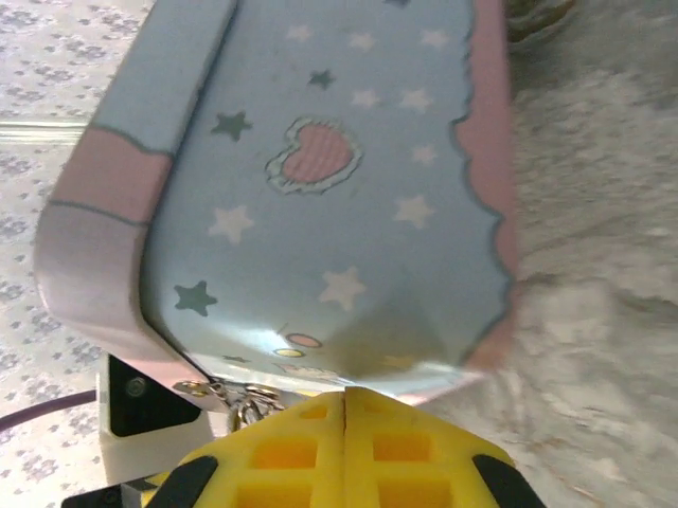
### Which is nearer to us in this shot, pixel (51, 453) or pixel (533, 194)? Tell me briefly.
Pixel (533, 194) is closer.

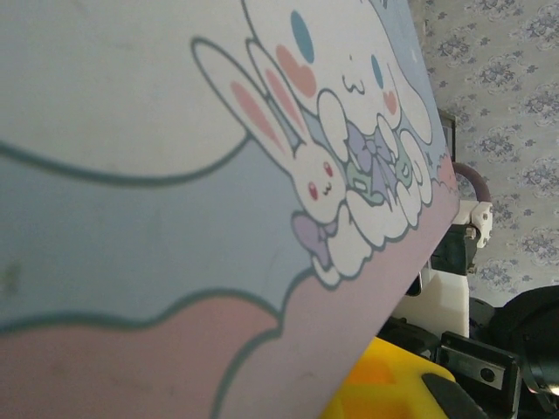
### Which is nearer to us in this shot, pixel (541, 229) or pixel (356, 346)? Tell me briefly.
Pixel (356, 346) is closer.

